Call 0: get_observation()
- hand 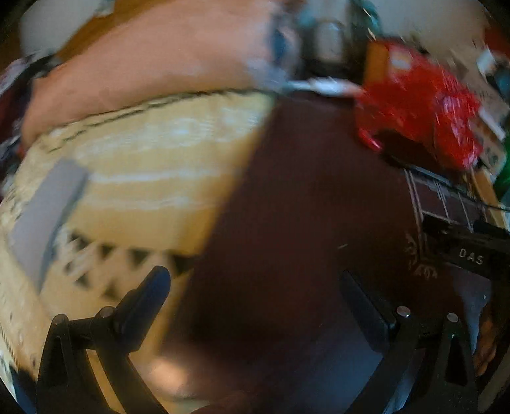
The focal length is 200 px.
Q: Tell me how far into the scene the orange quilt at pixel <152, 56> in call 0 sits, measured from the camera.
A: 29.0 cm
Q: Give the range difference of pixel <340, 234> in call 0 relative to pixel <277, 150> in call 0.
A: -6.0 cm
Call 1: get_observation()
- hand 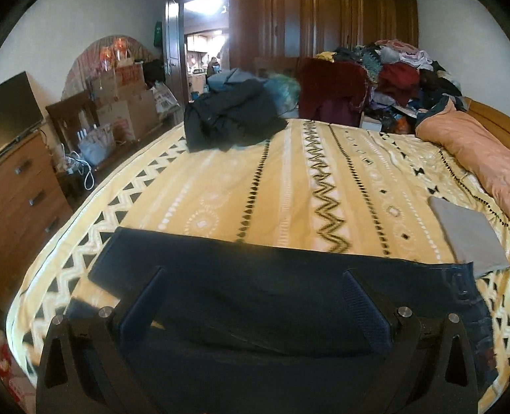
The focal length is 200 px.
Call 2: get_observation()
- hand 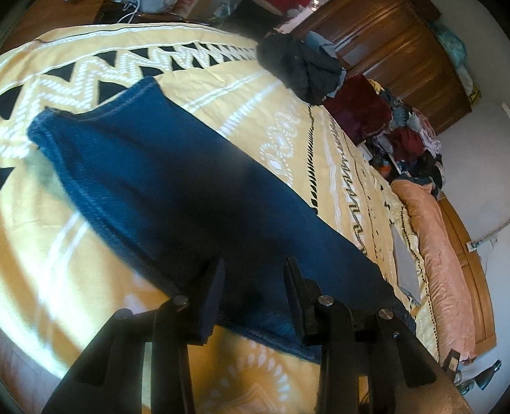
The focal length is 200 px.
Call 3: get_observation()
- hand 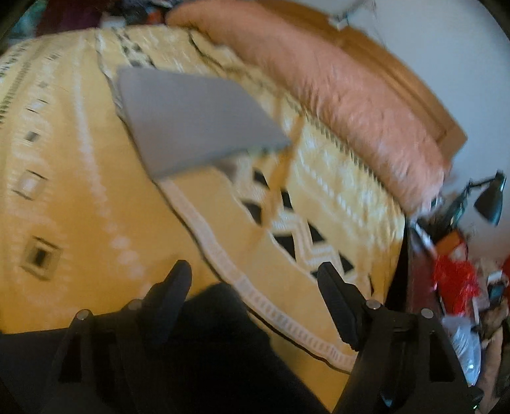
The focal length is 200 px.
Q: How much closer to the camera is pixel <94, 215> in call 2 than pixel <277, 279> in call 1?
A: 23.7 cm
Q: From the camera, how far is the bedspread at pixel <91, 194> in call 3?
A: 18.4 cm
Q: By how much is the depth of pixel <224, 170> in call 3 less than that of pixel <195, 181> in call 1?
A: 28.5 cm
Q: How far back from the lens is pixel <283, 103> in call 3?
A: 53.3 cm
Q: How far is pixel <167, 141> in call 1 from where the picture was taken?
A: 88.7 cm
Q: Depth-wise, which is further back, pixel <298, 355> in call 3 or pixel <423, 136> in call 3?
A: pixel <423, 136> in call 3
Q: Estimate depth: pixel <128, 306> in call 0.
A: 6.3 cm
